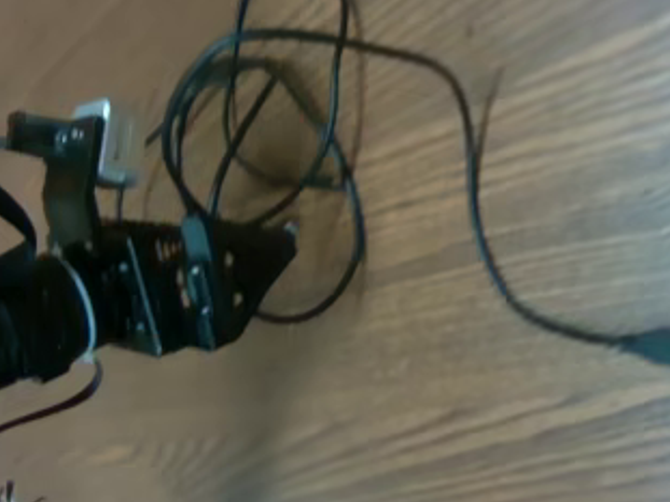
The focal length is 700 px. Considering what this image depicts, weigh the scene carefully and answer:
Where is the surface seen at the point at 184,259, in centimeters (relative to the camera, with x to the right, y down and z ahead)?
(-7.6, 0.4, 35.6)

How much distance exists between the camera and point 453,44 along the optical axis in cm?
38.5

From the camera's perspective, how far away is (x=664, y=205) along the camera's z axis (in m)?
0.316

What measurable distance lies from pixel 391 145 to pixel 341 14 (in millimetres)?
91

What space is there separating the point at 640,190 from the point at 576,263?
0.157 feet

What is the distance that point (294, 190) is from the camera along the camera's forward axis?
0.478m

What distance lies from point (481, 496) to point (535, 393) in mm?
75

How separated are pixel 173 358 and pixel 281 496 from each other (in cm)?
15.3

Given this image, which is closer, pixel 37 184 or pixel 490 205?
pixel 490 205

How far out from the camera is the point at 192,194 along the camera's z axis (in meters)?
0.555

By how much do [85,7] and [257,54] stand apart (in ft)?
0.794

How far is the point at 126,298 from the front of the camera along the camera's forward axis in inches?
14.01

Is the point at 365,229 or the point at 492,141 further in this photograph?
the point at 365,229

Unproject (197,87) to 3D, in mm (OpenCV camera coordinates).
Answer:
(-104, -124, 538)

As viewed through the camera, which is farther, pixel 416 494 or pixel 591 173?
pixel 416 494

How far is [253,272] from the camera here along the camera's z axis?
377 mm

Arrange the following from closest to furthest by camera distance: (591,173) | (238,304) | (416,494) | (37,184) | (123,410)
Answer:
(591,173) → (238,304) → (416,494) → (123,410) → (37,184)

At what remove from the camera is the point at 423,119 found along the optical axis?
0.402m

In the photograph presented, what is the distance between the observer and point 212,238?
0.350 meters

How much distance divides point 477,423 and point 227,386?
22.3cm

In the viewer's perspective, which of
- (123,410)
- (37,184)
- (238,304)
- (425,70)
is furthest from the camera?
(37,184)

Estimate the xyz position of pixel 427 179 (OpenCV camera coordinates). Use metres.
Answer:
(0.054, -0.041, 0.403)

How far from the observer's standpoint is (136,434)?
642 millimetres
